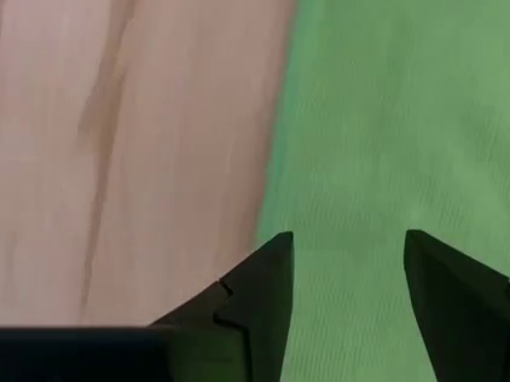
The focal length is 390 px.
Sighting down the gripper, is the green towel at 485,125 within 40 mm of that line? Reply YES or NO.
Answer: NO
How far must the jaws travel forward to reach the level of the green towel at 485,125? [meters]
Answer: 0.065 m forward.
